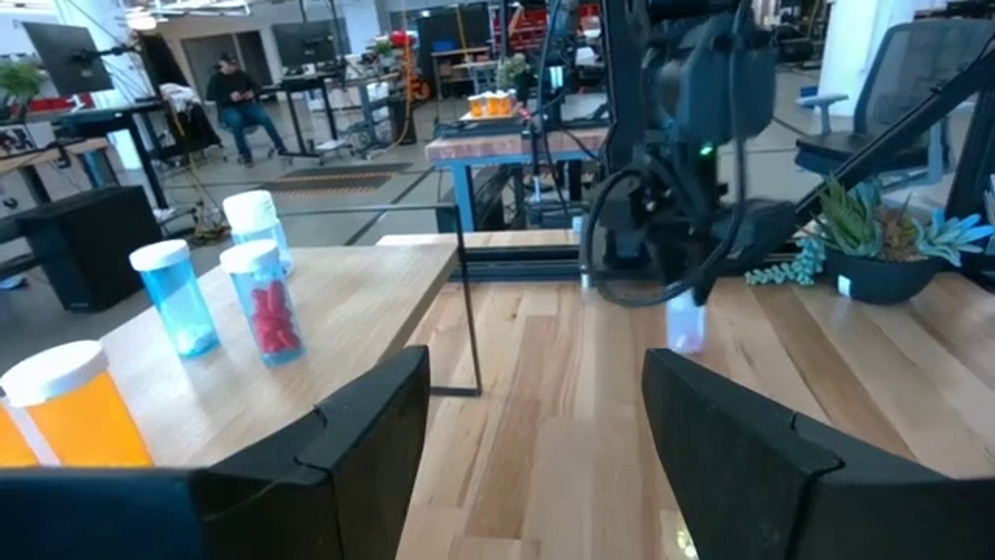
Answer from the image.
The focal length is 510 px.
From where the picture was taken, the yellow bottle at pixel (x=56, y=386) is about 6.3 inches away.
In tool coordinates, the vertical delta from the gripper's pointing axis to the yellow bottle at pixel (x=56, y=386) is 1.2 inches down.
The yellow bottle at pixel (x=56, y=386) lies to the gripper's left.
